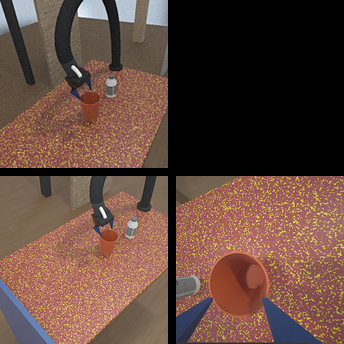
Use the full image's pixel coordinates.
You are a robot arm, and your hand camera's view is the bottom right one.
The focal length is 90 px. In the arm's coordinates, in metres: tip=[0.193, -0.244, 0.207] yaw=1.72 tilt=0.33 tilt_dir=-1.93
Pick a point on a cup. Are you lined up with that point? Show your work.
Cup: pixel (238, 284)
Going straight down, the gripper lands at: (255, 283)
Error right in the picture: about -0.034 m
Error up in the picture: about -0.002 m
Picture right, in the arm's axes = (cos(yaw), sin(yaw)) = (cos(1.72), sin(1.72)) = (-0.149, 0.989)
Picture up, in the arm's axes = (-sin(yaw), cos(yaw)) = (-0.989, -0.149)
Move = error right * picture right + error up * picture up = -0.034 * (-0.149, 0.989) + (-0.002) * (-0.989, -0.149) = (0.007, -0.033) m
Goal = tip + move = (0.193, -0.244) + (0.007, -0.033) = (0.200, -0.277) m
Length of the move = sqrt(0.007^2 + (-0.033)^2) = 0.034 m
Lined up (within 0.02 m)? 0.034 >= 0.02, so no
